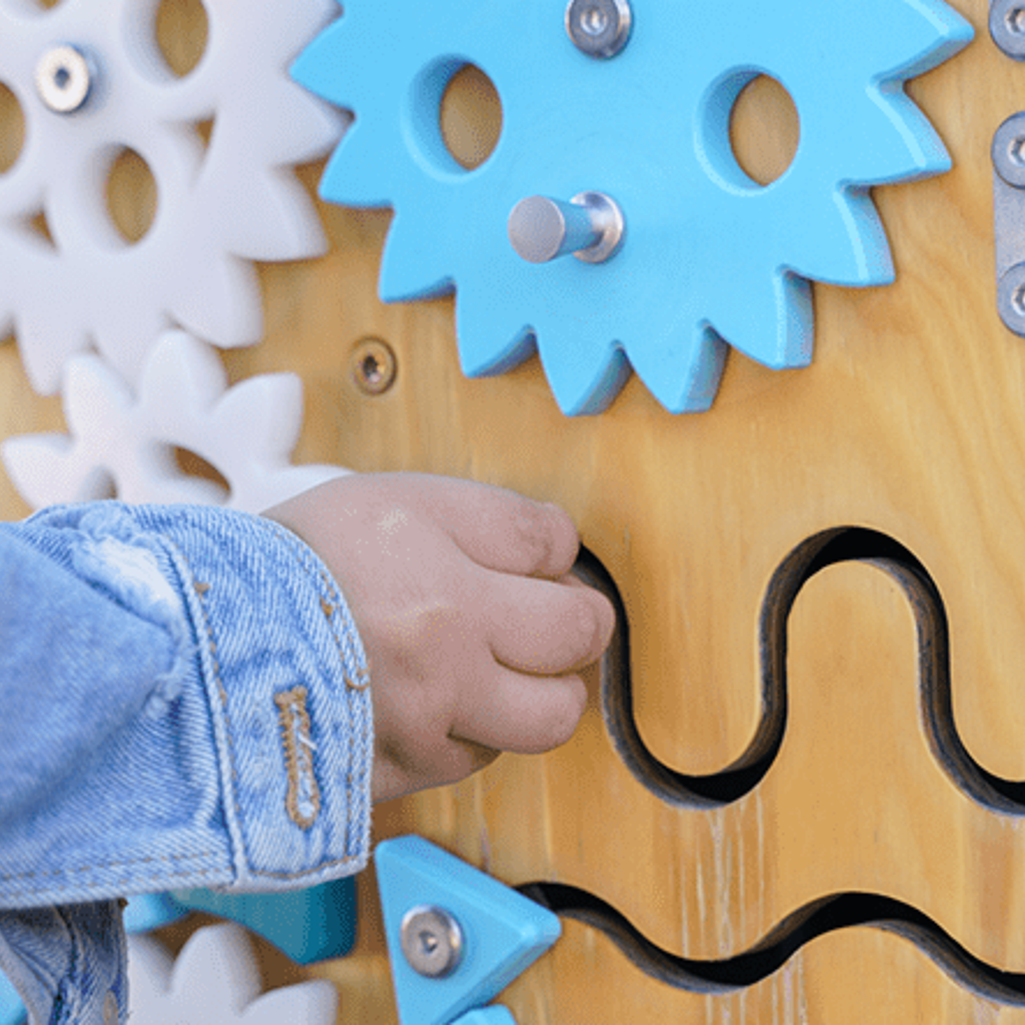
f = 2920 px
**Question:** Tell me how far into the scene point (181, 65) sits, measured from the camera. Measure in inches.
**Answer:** 27.6 inches

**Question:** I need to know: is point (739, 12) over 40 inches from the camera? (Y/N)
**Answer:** N

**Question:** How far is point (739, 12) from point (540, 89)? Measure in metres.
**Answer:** 0.051 metres

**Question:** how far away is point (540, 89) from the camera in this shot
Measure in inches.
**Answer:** 25.1 inches

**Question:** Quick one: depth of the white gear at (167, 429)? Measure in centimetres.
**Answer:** 69.1 centimetres

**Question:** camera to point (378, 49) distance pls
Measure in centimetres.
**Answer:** 65.3 centimetres

